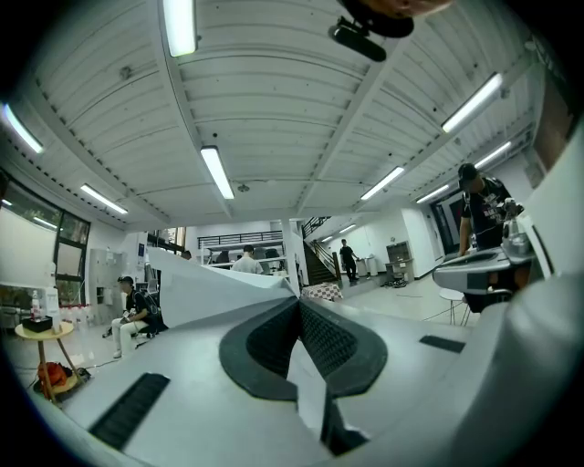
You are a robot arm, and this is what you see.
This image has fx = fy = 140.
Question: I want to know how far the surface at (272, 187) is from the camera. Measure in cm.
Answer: Approximately 281.6 centimetres.

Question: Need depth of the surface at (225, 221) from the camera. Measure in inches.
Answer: 137.8 inches, roughly.

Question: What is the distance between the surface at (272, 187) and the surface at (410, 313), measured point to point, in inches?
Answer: It comes to 141.4 inches.

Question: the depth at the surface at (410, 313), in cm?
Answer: Roughly 177.6 centimetres from the viewpoint.

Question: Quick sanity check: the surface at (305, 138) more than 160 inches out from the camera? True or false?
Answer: False

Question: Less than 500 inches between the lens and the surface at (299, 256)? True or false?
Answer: True

